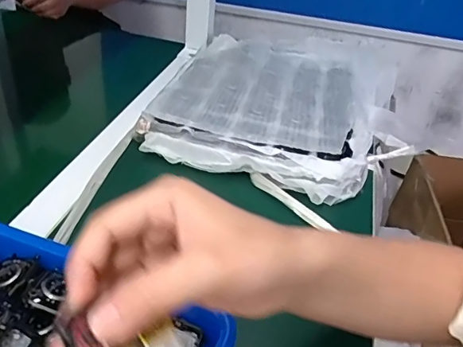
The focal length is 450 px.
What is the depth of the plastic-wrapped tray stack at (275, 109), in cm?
58.3
